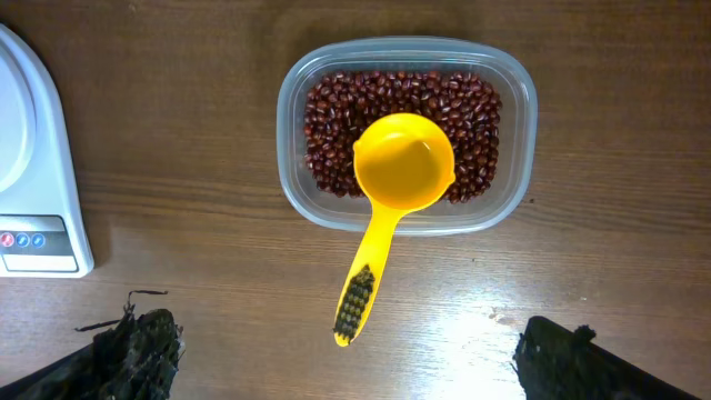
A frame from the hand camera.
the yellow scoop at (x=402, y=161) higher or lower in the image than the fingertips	Higher.
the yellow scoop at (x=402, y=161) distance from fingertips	16.1 centimetres.
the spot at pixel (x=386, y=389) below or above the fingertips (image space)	Below.
